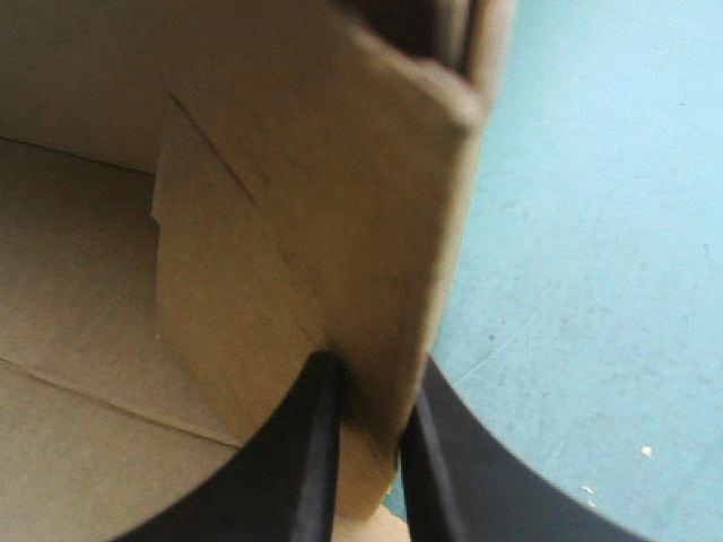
Of the spot at (x=608, y=17) and the spot at (x=632, y=398), the camera is farther from the spot at (x=608, y=17).
The spot at (x=590, y=365) sits twenty-four centimetres from the camera.
The spot at (x=444, y=414) has a depth from the camera of nine centimetres.
Measured from the camera, the spot at (x=120, y=252) is twenty-four centimetres away.
